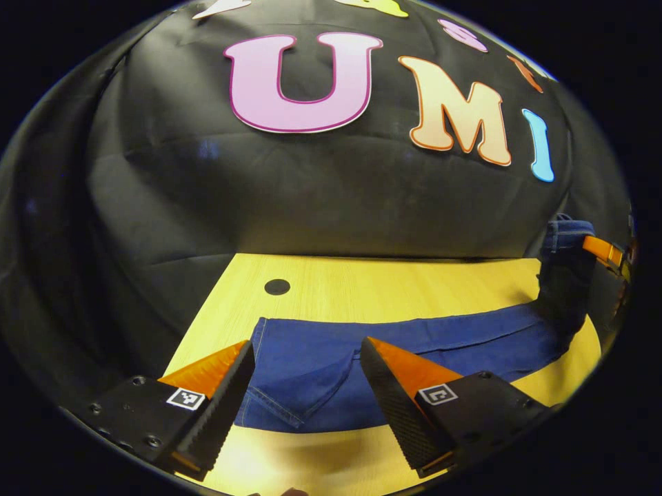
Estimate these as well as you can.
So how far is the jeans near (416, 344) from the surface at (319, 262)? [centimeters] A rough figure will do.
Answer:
30
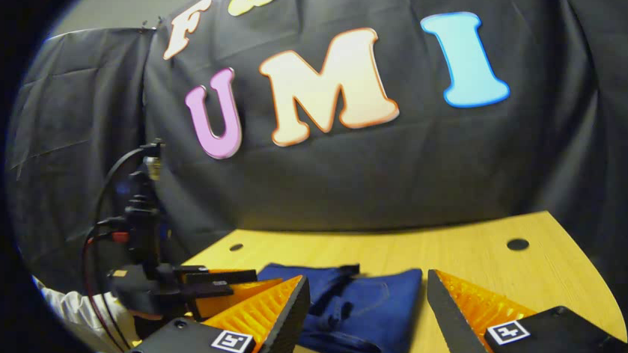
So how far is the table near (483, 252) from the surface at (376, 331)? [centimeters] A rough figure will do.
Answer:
32
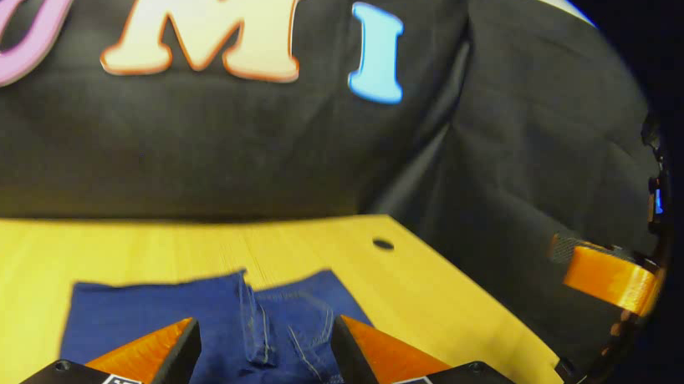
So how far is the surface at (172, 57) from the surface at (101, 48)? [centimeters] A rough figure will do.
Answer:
13
